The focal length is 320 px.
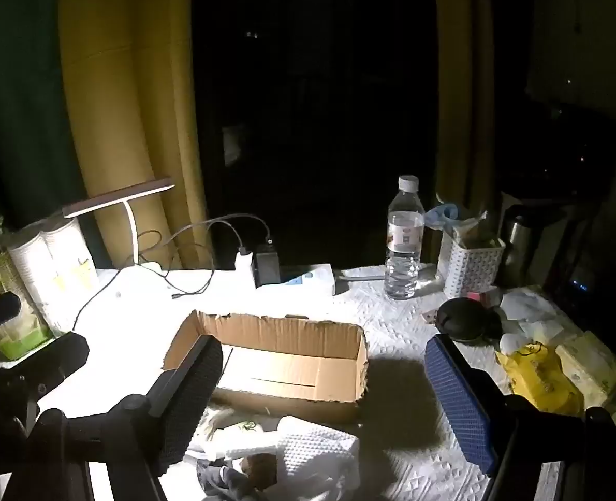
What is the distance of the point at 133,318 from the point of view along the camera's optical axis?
0.521m

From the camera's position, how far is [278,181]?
88.5 centimetres

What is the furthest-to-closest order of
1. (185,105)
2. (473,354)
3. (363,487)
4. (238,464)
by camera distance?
(185,105) > (473,354) > (238,464) > (363,487)

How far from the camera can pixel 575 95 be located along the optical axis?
121.9cm

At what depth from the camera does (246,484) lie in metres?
0.261

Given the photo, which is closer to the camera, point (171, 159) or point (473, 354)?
point (473, 354)

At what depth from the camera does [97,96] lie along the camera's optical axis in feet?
1.526

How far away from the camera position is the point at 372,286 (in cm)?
60.8

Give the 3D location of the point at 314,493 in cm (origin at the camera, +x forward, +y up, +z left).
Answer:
(25.5, -24.7, -0.3)

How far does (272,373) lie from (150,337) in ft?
0.762

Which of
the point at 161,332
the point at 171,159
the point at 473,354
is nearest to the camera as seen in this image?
the point at 473,354

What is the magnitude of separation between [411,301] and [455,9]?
896mm

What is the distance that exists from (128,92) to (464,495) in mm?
838

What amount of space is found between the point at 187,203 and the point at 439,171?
0.795m

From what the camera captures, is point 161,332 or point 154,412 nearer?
point 154,412

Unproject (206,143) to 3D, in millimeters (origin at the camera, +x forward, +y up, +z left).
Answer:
(726, 263, 253)

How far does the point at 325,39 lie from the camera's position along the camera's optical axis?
0.733 m

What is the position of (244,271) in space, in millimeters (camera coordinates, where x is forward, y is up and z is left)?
(549, -37, 111)

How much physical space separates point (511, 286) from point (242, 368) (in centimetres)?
52.1

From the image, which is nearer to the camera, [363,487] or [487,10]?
[363,487]

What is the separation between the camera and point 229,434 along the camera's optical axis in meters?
0.290

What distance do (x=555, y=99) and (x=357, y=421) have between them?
1.975 metres

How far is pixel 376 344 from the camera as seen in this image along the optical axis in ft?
1.572
